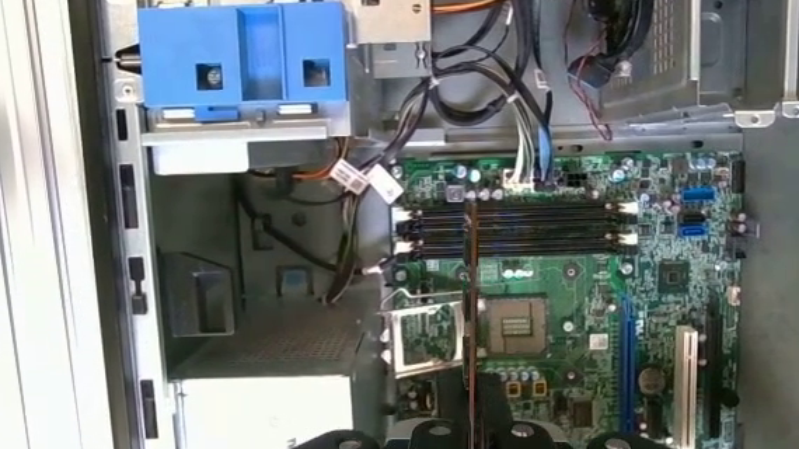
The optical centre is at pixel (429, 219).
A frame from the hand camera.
Query: If the camera's axes are x right, y down, z forward, what are the coordinates of the blue drive bracket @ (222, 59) relative to the camera, in meters?
Result: (-0.082, -0.063, 0.219)
